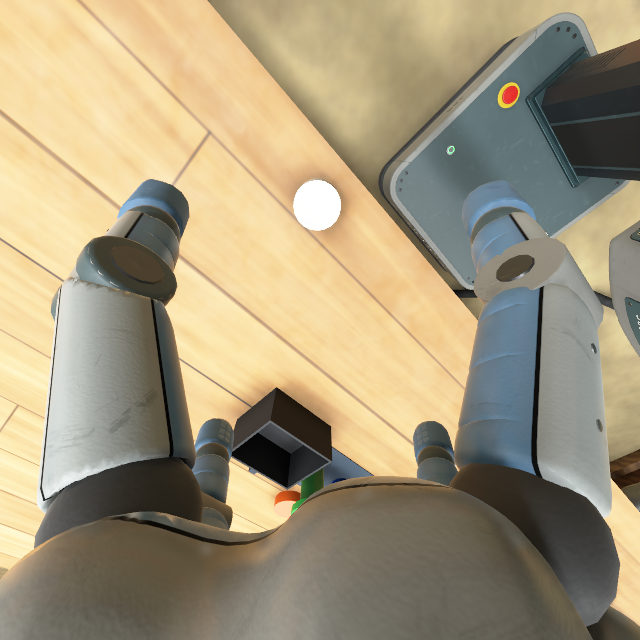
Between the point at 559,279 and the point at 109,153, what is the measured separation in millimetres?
362

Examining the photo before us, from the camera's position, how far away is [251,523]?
58.7 centimetres

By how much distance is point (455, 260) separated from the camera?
2.865 ft

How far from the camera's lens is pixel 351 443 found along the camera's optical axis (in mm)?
474

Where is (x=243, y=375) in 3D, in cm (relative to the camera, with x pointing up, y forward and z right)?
(-7.6, 40.9, -10.4)

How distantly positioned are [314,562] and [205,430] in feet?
0.549

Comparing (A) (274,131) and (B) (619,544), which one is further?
(B) (619,544)

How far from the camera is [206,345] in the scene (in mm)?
385

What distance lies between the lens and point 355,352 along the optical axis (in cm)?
39.0

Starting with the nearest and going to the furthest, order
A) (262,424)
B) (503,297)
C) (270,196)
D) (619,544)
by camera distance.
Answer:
(503,297), (270,196), (262,424), (619,544)

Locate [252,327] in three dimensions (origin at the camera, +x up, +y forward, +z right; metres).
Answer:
(-0.009, 0.372, -0.084)

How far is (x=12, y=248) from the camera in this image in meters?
0.325

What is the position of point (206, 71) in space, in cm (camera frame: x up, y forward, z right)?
(20.9, 25.2, -9.5)

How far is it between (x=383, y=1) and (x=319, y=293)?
0.940m

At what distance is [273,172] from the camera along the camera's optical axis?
11.35 inches

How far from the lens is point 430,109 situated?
90.5 centimetres

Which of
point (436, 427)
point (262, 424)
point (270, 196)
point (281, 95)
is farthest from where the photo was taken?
point (262, 424)

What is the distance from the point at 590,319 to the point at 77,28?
384 millimetres

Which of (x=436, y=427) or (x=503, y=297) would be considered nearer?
(x=503, y=297)

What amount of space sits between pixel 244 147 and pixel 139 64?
0.329ft

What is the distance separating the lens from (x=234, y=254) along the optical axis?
12.89 inches

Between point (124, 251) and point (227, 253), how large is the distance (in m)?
0.265
